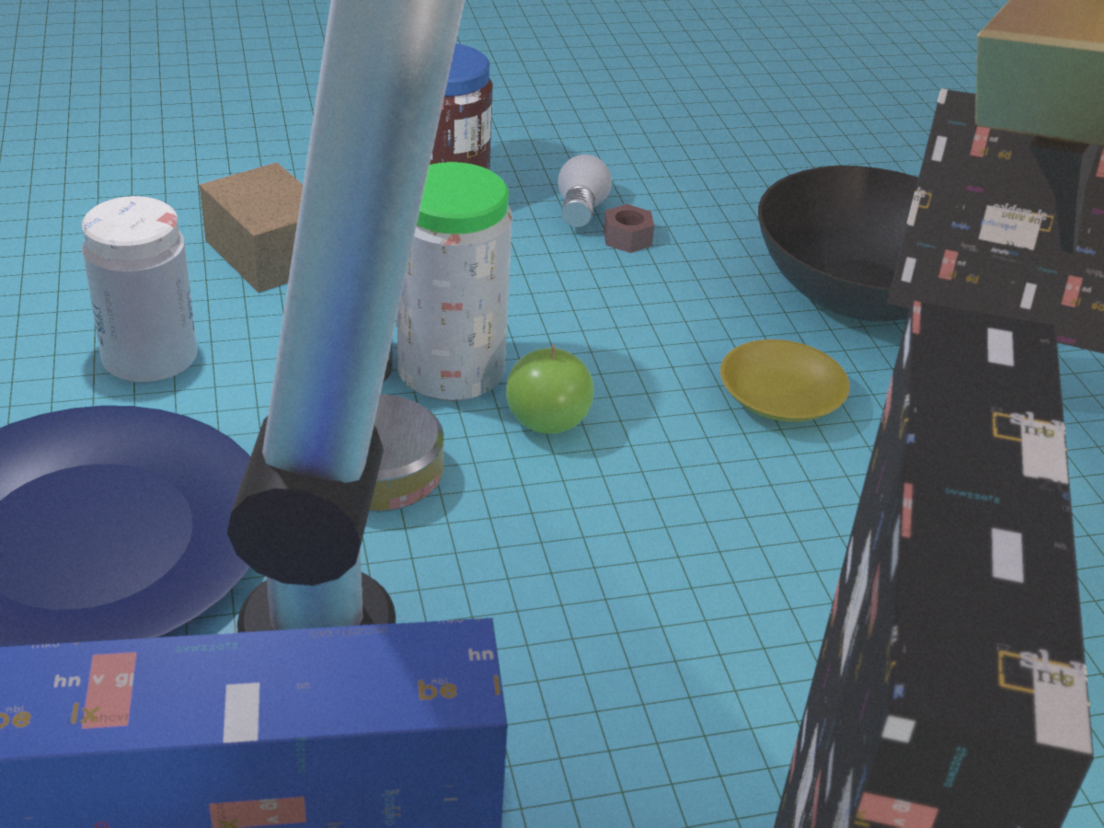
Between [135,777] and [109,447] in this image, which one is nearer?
[135,777]

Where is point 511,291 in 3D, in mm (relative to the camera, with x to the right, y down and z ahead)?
(-31, -96, 1108)

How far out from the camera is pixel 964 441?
456 mm

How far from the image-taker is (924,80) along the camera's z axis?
145.2 centimetres

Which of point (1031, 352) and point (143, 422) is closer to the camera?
point (1031, 352)

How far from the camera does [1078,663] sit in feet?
1.259

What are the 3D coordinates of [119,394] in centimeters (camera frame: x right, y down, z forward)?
(-30.0, -1.4, 98.1)

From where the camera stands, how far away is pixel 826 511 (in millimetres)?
929

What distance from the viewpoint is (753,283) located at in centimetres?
113.6

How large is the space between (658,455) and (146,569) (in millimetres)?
342

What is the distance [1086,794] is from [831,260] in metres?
0.522

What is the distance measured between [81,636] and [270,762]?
0.270 m

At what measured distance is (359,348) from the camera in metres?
0.641

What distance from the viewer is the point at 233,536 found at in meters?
0.701

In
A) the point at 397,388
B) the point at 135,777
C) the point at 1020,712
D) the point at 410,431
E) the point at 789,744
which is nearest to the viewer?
the point at 1020,712

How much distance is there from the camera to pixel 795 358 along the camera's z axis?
1042 mm

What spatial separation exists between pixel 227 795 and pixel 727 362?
0.547 metres
